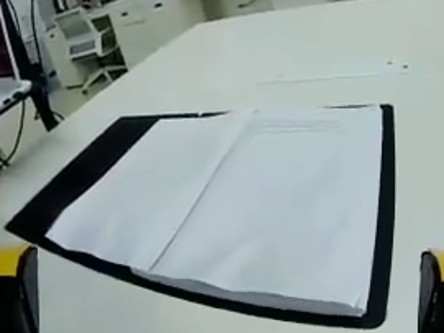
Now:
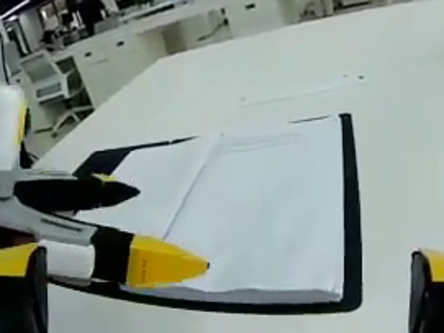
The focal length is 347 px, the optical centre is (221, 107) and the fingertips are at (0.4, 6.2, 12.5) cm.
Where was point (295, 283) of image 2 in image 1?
[318, 293]
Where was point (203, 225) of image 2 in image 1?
[228, 210]
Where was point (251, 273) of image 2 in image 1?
[274, 270]
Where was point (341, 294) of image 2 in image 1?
[364, 309]
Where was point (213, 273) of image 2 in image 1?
[233, 266]
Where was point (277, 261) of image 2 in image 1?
[305, 259]
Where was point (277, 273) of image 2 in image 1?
[301, 276]
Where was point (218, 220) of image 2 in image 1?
[245, 206]
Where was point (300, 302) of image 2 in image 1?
[321, 313]
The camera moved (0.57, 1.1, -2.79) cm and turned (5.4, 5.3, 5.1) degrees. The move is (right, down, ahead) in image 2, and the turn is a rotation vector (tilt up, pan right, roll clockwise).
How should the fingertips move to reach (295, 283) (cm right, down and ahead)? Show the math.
Match in image 1: (318, 293)
Lens distortion: significant, but it mostly cancels in the depth
With the camera's turn undone = (318, 293) rotated by (-5.4, -5.3, -5.1) degrees = (307, 324)
Shift in y = 324 - 283 = 41 px
Pixels from centre = 324 - 107 = 217 px
Depth = (focal length · move down - pixels from centre · move ahead) / shift = (347 · 1.1 - 217 · (-2.79)) / 41 = (381.7 - (-605.43)) / 41 = 987.13 / 41 = 24.1 cm
Right of the camera ≈ 5.8 cm
Down from the camera ≈ 13.7 cm
Offset = (right, down, depth) - fingertips = (5.8, 13.7, 24.1) - (0.4, 6.2, 12.5) = (5.4, 7.5, 11.6) cm
Is that point where the fingertips would close? no
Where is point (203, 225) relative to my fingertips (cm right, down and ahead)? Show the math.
Match in image 1: (228, 210)
Lens distortion: small
With the camera's turn undone = (228, 210) rotated by (-5.4, -5.3, -5.1) degrees = (207, 247)
Shift in y = 247 - 225 = 22 px
Pixels from centre = 247 - 107 = 140 px
Depth = (focal length · move down - pixels from centre · move ahead) / shift = (347 · 1.1 - 140 · (-2.79)) / 22 = (381.7 - (-390.6)) / 22 = 772.3 / 22 = 35.1 cm
Right of the camera ≈ -1.9 cm
Down from the camera ≈ 12.4 cm
Offset = (right, down, depth) - fingertips = (-1.9, 12.4, 35.1) - (0.4, 6.2, 12.5) = (-2.3, 6.2, 22.6) cm
Is that point where the fingertips would close? no
